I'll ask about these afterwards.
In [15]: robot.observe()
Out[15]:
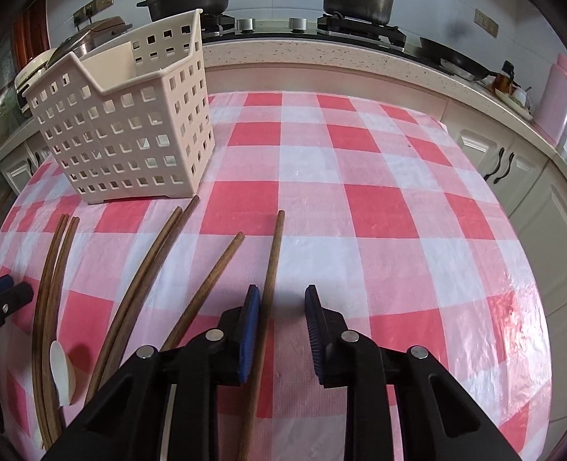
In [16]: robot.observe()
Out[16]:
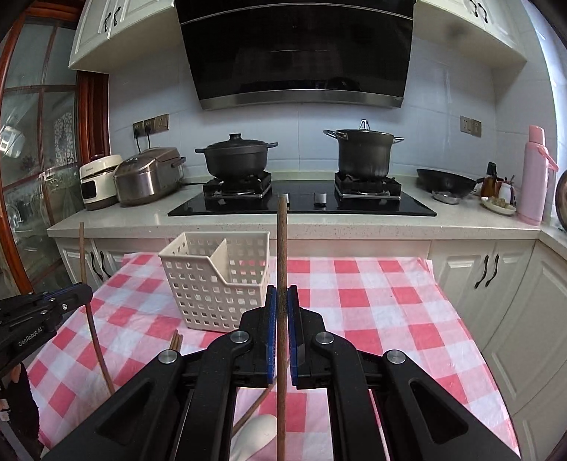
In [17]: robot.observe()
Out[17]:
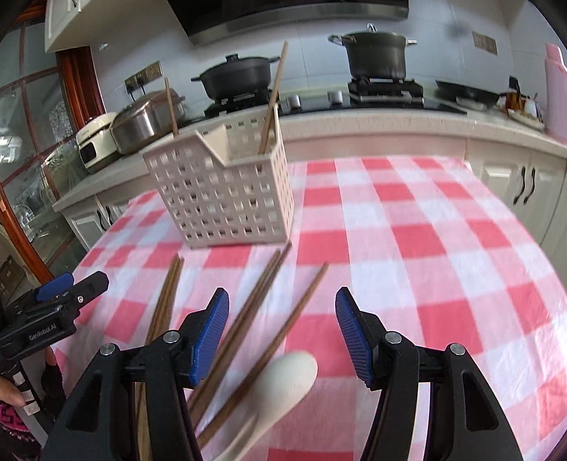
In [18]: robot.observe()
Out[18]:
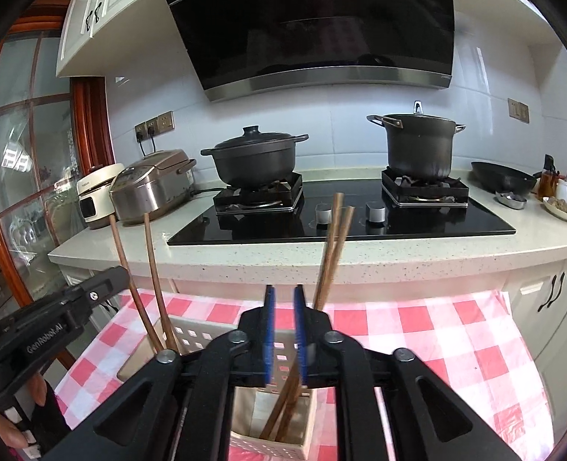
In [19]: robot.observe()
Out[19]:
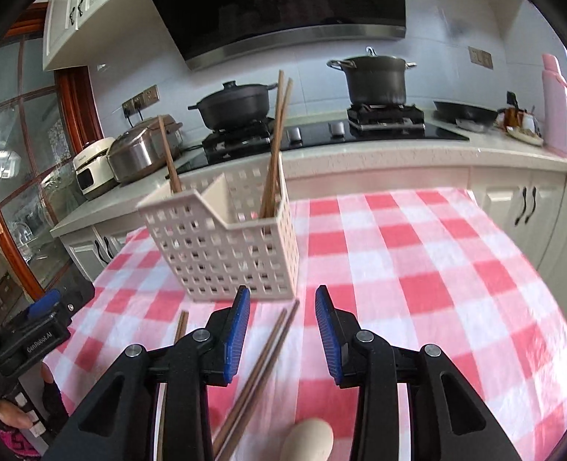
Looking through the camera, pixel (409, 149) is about 375 millimetres away.
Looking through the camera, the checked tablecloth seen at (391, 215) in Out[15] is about 173 millimetres away.
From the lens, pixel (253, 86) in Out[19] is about 573 millimetres away.
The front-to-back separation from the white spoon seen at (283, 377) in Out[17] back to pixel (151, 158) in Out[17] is 78 millimetres.
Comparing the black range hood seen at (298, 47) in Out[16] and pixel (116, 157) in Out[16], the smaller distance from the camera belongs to the black range hood seen at (298, 47) in Out[16].
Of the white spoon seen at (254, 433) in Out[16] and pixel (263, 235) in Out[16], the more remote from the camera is pixel (263, 235) in Out[16].
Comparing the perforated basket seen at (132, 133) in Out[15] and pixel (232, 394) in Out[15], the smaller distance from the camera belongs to pixel (232, 394) in Out[15].
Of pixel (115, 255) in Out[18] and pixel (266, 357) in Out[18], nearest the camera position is pixel (266, 357) in Out[18].
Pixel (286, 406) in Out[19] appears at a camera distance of 149 millimetres.
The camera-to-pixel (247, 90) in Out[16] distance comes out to 835 millimetres.
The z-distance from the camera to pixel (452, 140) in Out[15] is 285 millimetres.
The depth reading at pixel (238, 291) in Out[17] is 223 millimetres.
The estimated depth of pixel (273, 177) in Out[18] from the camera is 567 millimetres.
